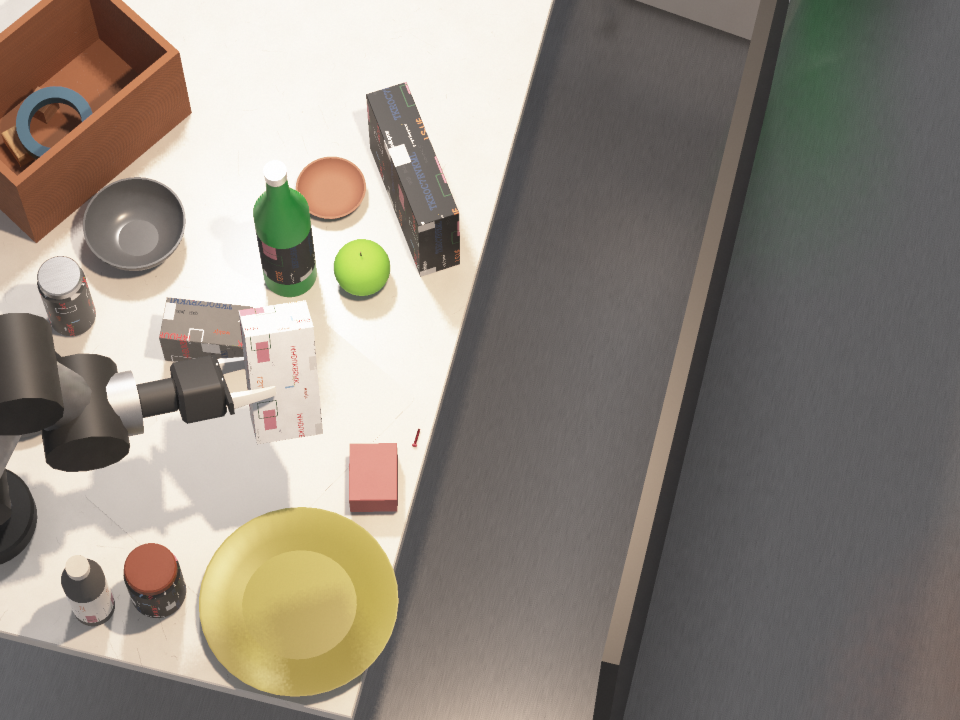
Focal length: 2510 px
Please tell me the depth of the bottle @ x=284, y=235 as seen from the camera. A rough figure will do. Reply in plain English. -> 3.4 m from the camera.
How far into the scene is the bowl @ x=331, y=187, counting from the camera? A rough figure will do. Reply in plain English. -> It's 3.6 m away.
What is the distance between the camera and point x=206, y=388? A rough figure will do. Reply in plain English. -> I'd say 3.1 m.
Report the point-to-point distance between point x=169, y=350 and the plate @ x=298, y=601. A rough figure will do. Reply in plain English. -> I'd say 0.4 m.
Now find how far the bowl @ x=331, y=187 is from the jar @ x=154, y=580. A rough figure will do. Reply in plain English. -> That's roughly 0.7 m.
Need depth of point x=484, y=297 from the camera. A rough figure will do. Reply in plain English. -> Estimated at 4.6 m.
